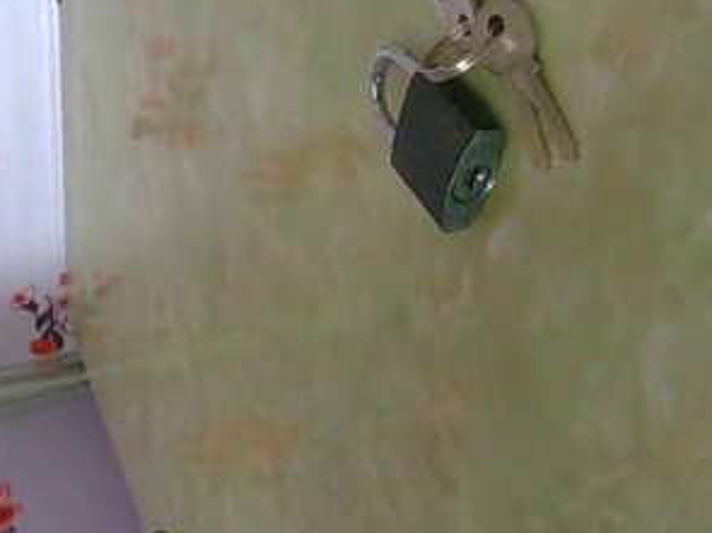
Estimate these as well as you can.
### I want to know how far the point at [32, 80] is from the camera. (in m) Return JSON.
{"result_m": 0.664}

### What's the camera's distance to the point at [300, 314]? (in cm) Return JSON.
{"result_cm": 35.9}

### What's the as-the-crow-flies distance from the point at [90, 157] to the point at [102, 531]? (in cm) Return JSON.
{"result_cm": 35.7}

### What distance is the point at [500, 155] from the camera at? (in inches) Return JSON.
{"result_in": 9.0}

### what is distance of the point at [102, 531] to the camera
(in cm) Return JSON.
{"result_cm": 80.9}

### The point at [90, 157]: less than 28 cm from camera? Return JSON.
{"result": false}

